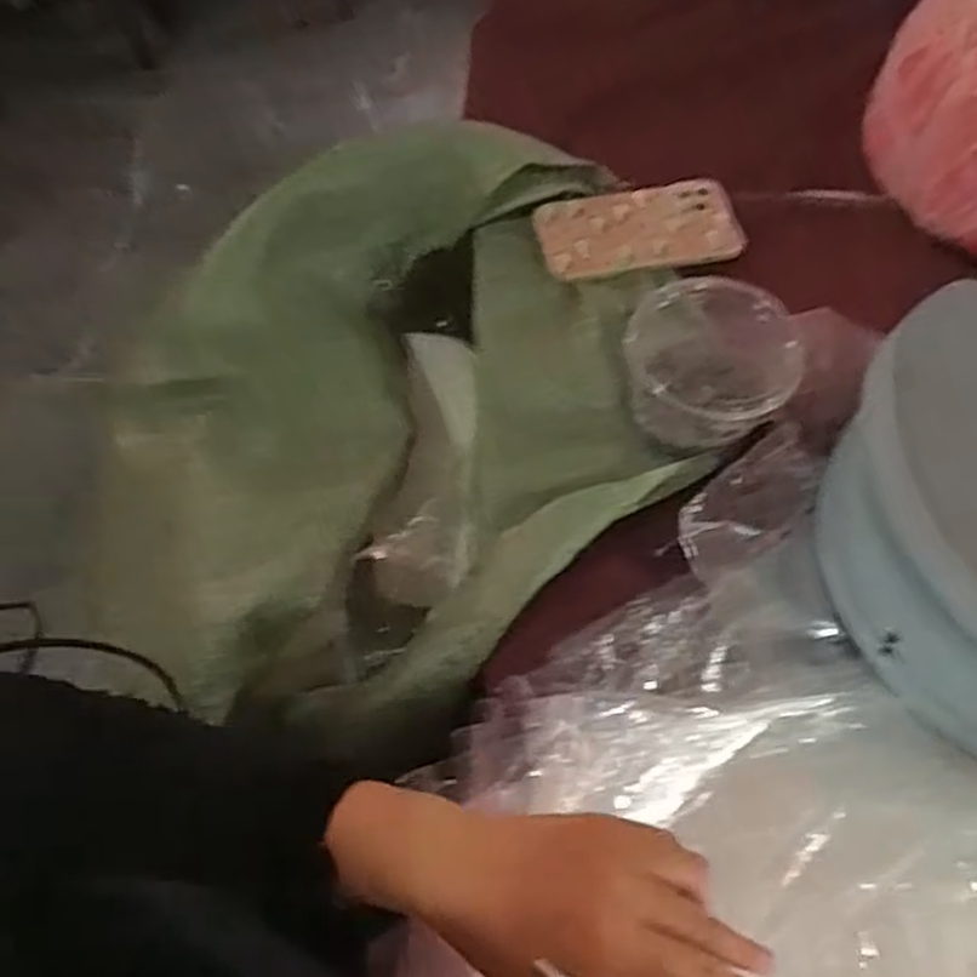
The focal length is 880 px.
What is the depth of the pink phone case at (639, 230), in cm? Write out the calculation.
Endpoints: (539, 246), (737, 218)
Physical size ≈ 16.0 cm
Size in the image = sqrt((737 - 539)^2 + (246 - 218)^2) = 200 px
Distance from the camera = focal length * physical size / size in the image = 880 * 16.0 / 200 = 70.4 cm
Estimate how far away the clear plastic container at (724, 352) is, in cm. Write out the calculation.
Endpoints: (624, 360), (805, 360)
Physical size ≈ 12.6 cm
Size in the image = 805 - 624 = 181 px
Distance from the camera = focal length * physical size / size in the image = 880 * 12.6 / 181 = 61.3 cm
